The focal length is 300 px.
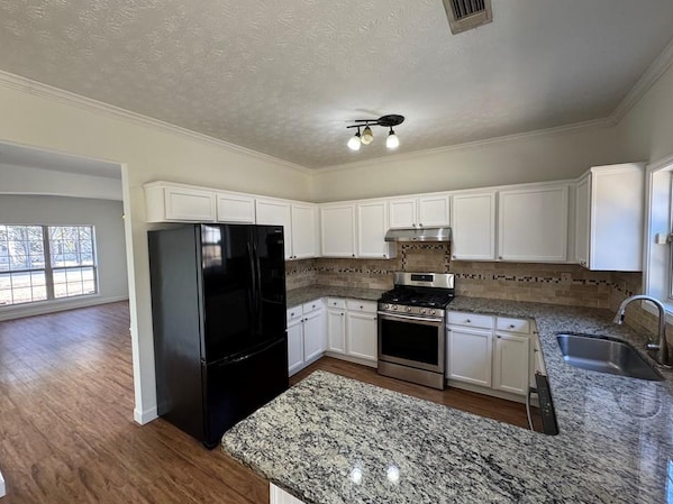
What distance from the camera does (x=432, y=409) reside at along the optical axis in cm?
121

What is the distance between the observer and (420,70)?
192 centimetres

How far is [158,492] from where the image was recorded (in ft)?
6.44

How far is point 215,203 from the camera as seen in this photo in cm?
291

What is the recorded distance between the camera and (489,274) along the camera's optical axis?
3.44 metres

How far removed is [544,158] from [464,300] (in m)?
1.74

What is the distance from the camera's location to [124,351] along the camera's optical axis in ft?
14.5

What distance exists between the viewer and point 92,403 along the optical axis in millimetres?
3001

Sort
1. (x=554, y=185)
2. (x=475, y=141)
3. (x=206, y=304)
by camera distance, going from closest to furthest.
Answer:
(x=206, y=304), (x=554, y=185), (x=475, y=141)

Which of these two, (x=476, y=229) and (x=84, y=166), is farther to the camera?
(x=84, y=166)

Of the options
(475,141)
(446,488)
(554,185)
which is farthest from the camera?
(475,141)

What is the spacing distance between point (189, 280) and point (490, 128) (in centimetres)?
318

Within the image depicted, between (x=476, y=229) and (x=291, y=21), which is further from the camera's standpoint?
(x=476, y=229)

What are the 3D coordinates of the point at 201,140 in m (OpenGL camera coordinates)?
(-1.42, 1.17, -3.12)

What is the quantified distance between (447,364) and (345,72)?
2915mm

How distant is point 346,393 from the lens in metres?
1.34

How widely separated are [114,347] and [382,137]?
5.02 metres

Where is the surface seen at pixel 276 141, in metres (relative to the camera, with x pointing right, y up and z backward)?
(-0.67, 1.24, -3.34)

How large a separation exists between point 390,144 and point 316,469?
2.31 meters

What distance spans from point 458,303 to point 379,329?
0.94 metres

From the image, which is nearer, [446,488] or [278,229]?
[446,488]

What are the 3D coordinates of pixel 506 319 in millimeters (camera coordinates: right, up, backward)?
(1641, -650, -2854)

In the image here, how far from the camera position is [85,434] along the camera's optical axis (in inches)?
99.3
